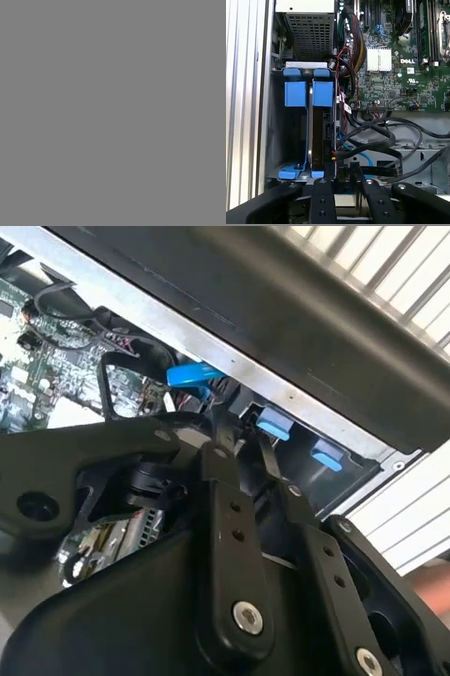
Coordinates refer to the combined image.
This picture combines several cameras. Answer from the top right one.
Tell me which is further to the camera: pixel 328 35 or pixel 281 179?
pixel 328 35

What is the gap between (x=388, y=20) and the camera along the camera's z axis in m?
0.36

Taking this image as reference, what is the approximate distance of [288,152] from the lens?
0.28 metres

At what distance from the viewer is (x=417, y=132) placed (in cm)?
34.5

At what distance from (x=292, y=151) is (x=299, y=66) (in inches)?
6.14

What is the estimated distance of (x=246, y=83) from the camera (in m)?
0.35

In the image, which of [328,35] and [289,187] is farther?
[328,35]

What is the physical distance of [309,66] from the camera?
0.643 feet

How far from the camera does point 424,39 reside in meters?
0.34

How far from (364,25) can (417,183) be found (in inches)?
11.19

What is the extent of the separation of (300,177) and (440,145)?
0.26 m

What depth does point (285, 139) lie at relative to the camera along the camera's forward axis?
25.9 cm

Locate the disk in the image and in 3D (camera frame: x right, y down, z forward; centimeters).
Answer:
(321, 126), at (-1.7, 1.5, 19.4)

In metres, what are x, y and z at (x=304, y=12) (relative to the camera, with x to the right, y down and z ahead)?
(-0.035, -0.105, 0.193)

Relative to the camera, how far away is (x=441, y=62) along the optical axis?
0.34m

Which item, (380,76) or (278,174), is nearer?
(278,174)

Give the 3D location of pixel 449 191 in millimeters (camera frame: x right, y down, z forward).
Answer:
(126, 90, 212)

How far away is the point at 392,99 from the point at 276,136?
0.21 metres
